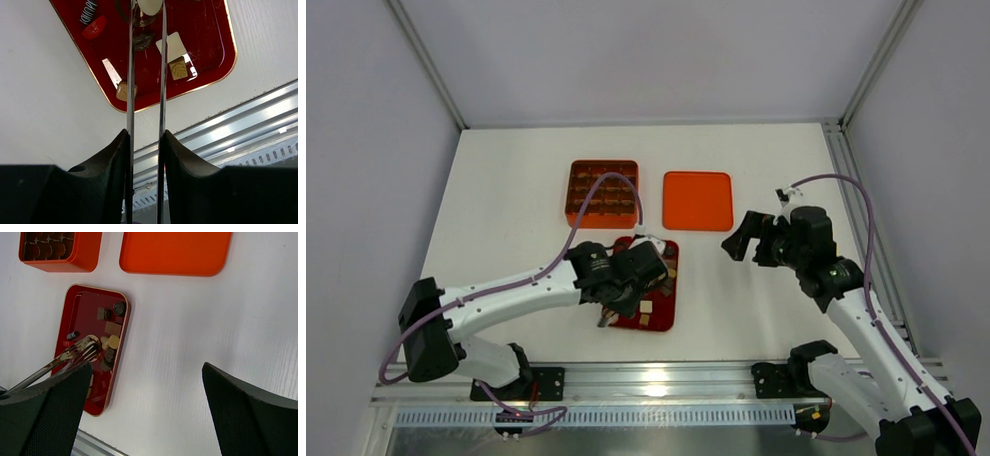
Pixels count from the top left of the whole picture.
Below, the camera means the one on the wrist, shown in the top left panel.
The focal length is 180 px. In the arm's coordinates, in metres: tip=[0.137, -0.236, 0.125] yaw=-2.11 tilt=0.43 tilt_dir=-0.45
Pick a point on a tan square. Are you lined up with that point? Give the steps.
Tan square: pixel (177, 69)
Going straight down, the gripper lands at: (149, 90)
Offset right in the picture ≈ 0.034 m
Offset up in the picture ≈ 0.032 m
Picture right, in the arm's axes = (cos(yaw), sin(yaw)) = (cos(-2.11), sin(-2.11)) = (-0.513, -0.858)
Picture up, in the arm's axes = (-sin(yaw), cos(yaw)) = (0.858, -0.513)
Move = offset right × picture right + offset up × picture up = 0.034 × (-0.513, -0.858) + 0.032 × (0.858, -0.513) = (0.010, -0.046) m
Target = tip + move = (0.137, -0.236) + (0.010, -0.046) = (0.147, -0.282) m
Length of the move = √(0.010² + (-0.046)²) = 0.047 m
Lined up (within 0.02 m)? 0.047 ≥ 0.02, so no
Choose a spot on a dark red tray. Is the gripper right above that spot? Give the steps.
Dark red tray: pixel (209, 51)
Going straight down, the gripper lands at: (149, 90)
Offset right in the picture ≈ 0.074 m
Offset up in the picture ≈ 0.051 m
Picture right, in the arm's axes = (cos(yaw), sin(yaw)) = (cos(-2.11), sin(-2.11)) = (-0.513, -0.858)
Picture up, in the arm's axes = (-sin(yaw), cos(yaw)) = (0.858, -0.513)
Move = offset right × picture right + offset up × picture up = 0.074 × (-0.513, -0.858) + 0.051 × (0.858, -0.513) = (0.006, -0.090) m
Target = tip + move = (0.137, -0.236) + (0.006, -0.090) = (0.143, -0.326) m
Length of the move = √(0.006² + (-0.090)²) = 0.090 m
Lined up (within 0.02 m)? 0.090 ≥ 0.02, so no
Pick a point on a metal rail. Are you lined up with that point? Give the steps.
Metal rail: pixel (242, 126)
Going straight down, the gripper lands at: (149, 90)
Offset right in the picture ≈ 0.141 m
Offset up in the picture ≈ -0.056 m
Picture right, in the arm's axes = (cos(yaw), sin(yaw)) = (cos(-2.11), sin(-2.11)) = (-0.513, -0.858)
Picture up, in the arm's axes = (-sin(yaw), cos(yaw)) = (0.858, -0.513)
Move = offset right × picture right + offset up × picture up = 0.141 × (-0.513, -0.858) + (-0.056) × (0.858, -0.513) = (-0.120, -0.092) m
Target = tip + move = (0.137, -0.236) + (-0.120, -0.092) = (0.017, -0.328) m
Length of the move = √((-0.120)² + (-0.092)²) = 0.151 m
Lined up (within 0.02 m)? 0.151 ≥ 0.02, so no
